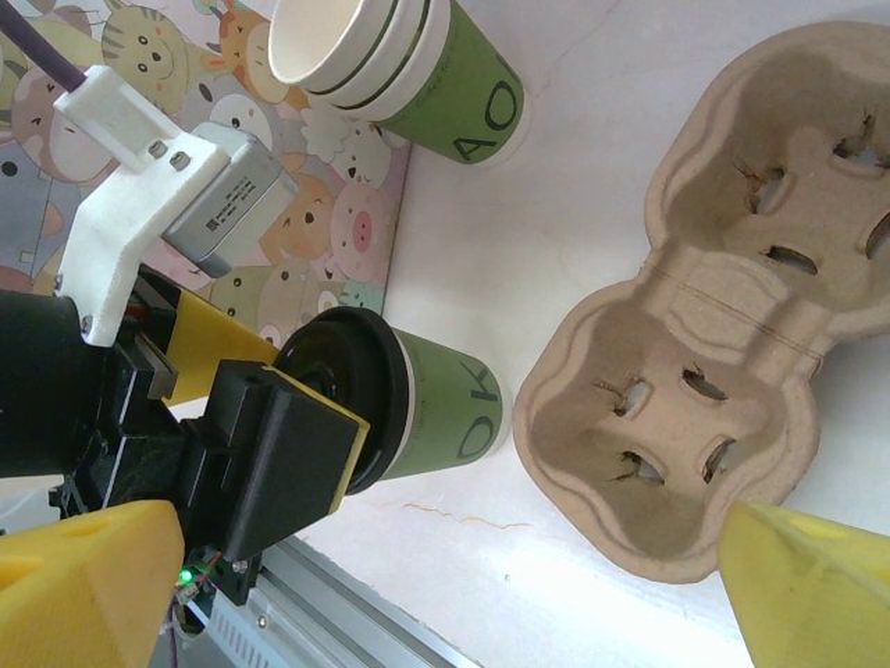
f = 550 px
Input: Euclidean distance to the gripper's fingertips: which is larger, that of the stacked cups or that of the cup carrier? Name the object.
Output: The stacked cups
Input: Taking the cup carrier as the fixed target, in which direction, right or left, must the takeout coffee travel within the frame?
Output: Right
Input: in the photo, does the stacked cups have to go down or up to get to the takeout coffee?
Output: Down
